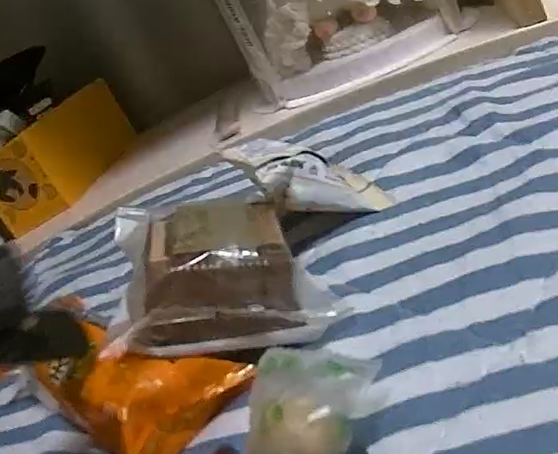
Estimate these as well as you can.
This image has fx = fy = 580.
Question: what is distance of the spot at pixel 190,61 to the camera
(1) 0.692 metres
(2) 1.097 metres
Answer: (1) 0.692 metres

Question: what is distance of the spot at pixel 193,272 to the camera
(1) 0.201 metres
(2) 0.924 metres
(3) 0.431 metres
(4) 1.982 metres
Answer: (1) 0.201 metres

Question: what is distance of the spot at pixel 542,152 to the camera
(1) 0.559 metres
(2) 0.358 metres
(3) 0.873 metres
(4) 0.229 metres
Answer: (4) 0.229 metres

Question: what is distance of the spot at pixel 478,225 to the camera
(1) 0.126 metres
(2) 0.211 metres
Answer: (2) 0.211 metres

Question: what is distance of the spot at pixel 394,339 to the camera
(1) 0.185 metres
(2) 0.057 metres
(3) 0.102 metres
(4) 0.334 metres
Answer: (1) 0.185 metres

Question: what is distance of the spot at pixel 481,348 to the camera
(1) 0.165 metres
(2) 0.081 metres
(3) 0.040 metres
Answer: (1) 0.165 metres

